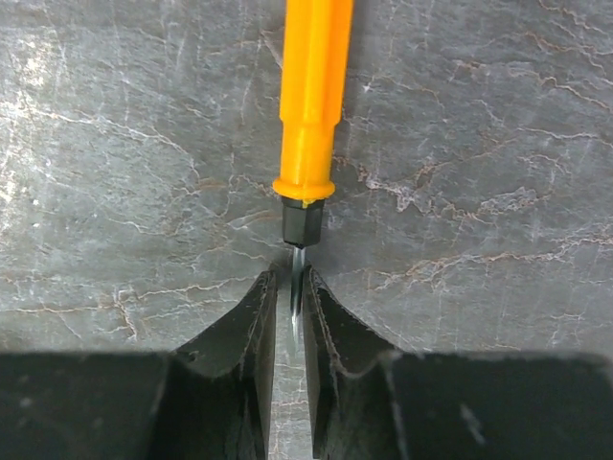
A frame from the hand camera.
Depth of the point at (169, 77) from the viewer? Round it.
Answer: 13 centimeters
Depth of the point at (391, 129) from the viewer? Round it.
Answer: 14 centimeters
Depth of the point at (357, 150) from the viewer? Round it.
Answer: 14 centimeters
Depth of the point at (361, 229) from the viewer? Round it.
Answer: 15 centimeters
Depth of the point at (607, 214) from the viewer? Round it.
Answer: 16 centimeters
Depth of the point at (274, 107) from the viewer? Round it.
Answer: 13 centimeters
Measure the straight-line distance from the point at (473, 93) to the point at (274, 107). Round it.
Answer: 7 centimeters
